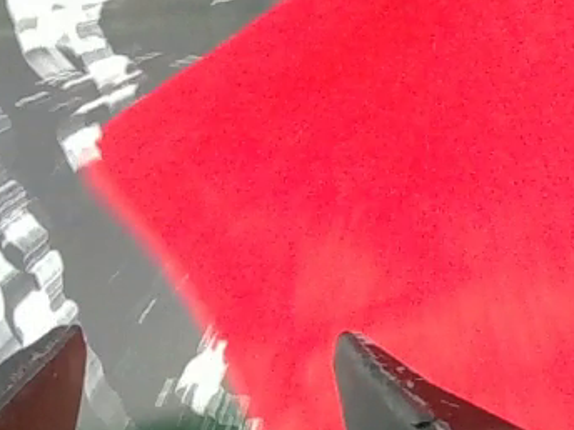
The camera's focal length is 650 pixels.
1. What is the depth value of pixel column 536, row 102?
About 0.191 meters from the camera.
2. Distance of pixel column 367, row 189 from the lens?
It's about 0.215 meters away.
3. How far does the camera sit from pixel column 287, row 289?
Roughly 0.236 meters.
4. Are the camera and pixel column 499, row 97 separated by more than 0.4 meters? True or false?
False
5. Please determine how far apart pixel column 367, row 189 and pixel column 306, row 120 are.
Estimated: 0.030 meters.
